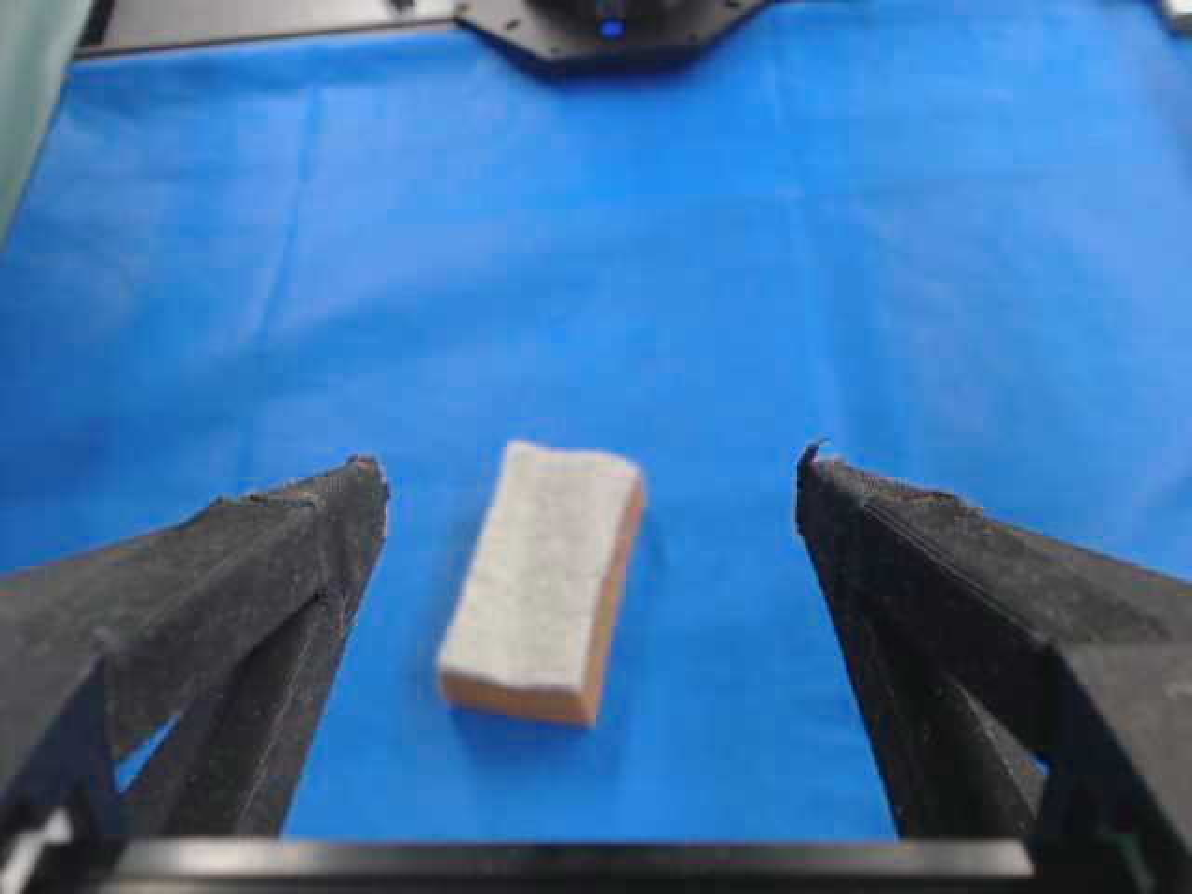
| the sponge at (544, 580) actual length | 10.9 cm |
| the sponge at (544, 580) width, estimated | 6.0 cm |
| the sponge at (544, 580) depth from viewpoint | 44.9 cm |
